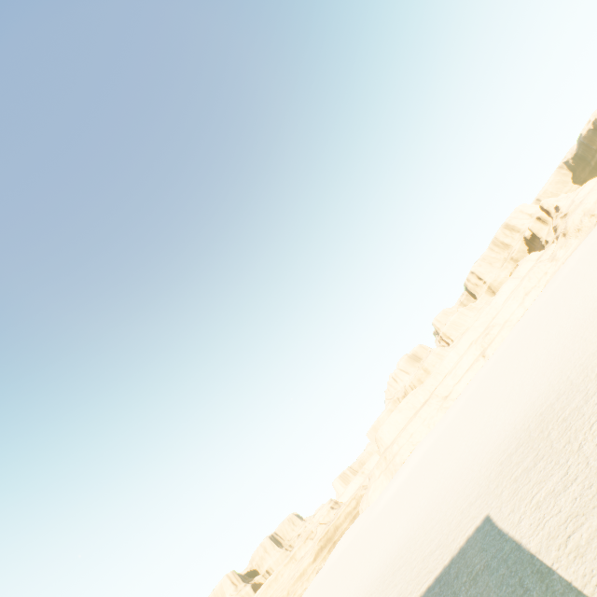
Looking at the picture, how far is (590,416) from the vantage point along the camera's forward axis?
40.8 feet

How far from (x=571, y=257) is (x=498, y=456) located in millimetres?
65567

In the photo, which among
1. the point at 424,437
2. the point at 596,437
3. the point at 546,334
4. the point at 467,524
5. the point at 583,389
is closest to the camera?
the point at 596,437

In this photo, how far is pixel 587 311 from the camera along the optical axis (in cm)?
2461

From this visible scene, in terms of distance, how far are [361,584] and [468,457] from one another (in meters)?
15.8

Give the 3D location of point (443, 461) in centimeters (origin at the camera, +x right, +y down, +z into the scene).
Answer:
(1670, 1875, 3438)

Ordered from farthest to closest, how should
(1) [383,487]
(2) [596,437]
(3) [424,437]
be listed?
(1) [383,487]
(3) [424,437]
(2) [596,437]

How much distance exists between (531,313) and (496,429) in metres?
51.0

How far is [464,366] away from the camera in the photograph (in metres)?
79.3

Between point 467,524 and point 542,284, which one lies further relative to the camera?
point 542,284

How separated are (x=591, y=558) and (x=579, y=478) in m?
3.49

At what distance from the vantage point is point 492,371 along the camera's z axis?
53219mm

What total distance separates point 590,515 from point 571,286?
44.2 metres

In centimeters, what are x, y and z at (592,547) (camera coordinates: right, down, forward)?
(761, 643, 772)

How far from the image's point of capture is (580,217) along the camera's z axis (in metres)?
73.6

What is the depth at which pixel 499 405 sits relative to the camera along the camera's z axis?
29.0m

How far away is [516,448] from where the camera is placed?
17.2 metres

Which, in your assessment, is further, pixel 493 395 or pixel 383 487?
pixel 383 487

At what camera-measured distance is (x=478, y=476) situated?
19.6 meters

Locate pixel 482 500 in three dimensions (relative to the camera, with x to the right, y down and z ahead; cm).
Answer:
(1003, 1099, 1625)

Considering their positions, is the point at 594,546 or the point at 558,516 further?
the point at 558,516

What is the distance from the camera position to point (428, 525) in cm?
2188

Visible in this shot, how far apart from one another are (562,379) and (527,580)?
1395 cm
